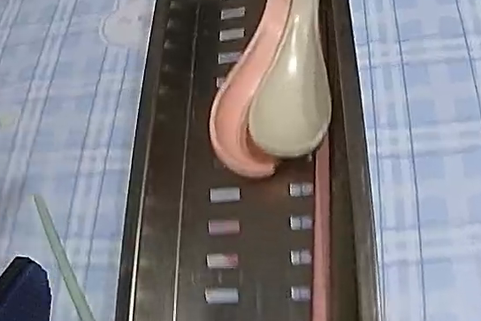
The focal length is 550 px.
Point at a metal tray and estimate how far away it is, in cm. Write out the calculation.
Location: (216, 250)
Opposite edges: (131, 173), (365, 161)
Size in pixels = sqrt((365 - 131)^2 + (173 - 161)^2) = 234 px
Physical size: about 9.4 cm
Distance from the camera = focal length * physical size / size in pixels = 550 * 9.4 / 234 = 22.1 cm
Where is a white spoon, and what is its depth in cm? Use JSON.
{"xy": [290, 110], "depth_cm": 24.1}
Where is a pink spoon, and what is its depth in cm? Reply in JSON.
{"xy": [231, 139], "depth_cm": 23.7}
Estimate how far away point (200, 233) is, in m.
0.24
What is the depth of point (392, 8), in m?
0.29
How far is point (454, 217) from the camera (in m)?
0.22
